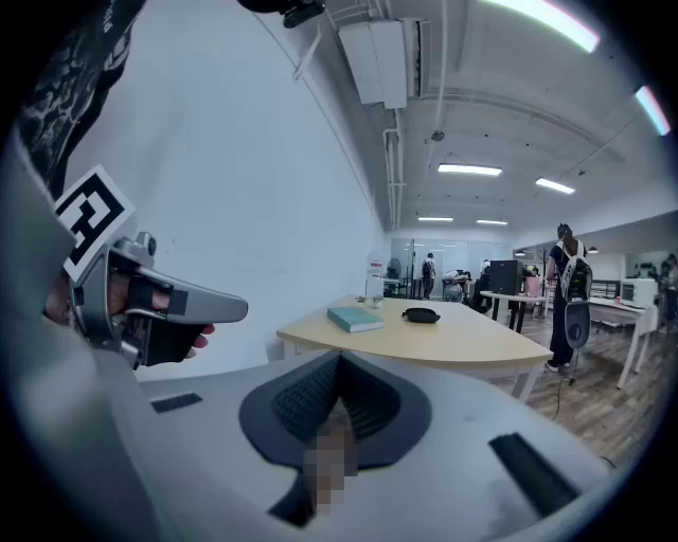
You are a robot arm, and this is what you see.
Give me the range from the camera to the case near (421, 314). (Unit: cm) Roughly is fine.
71 cm

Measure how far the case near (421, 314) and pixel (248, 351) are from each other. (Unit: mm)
763 mm

